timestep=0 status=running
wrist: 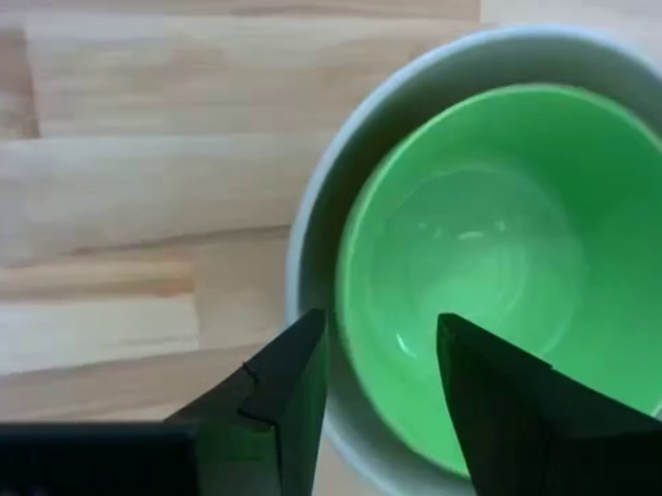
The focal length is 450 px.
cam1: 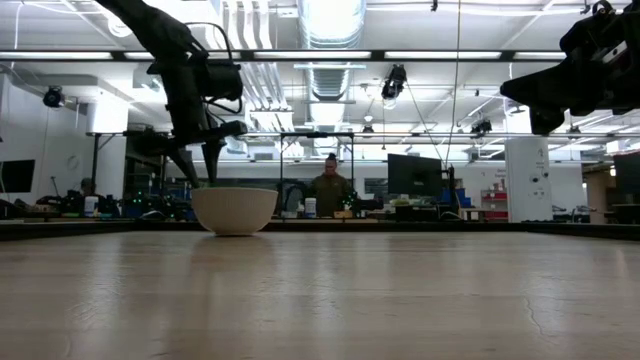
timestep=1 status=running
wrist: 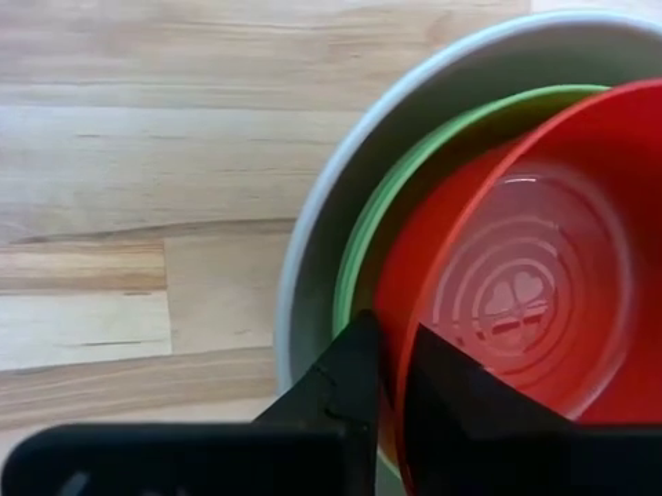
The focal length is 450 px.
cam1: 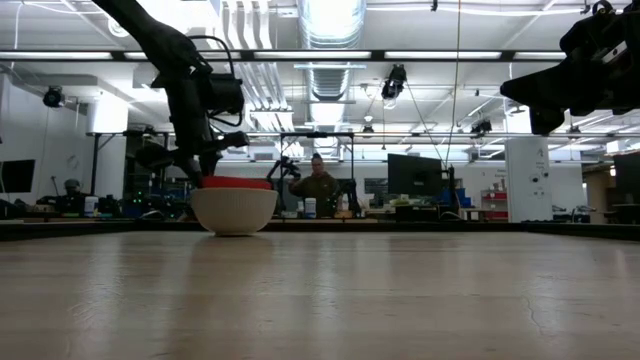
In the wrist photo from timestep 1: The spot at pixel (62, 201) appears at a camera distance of fifteen centimetres.
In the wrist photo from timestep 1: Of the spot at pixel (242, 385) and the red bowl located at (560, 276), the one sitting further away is the spot at pixel (242, 385).
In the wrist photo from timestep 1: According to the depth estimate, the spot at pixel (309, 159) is seventeen centimetres from the camera.
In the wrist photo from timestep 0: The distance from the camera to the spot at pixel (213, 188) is eighteen centimetres.
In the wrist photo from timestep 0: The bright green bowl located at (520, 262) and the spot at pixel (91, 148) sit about eighteen centimetres from each other.
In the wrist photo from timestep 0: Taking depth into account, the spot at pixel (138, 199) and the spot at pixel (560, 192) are seventeen centimetres apart.
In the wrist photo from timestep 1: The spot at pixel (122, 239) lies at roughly sixteen centimetres from the camera.
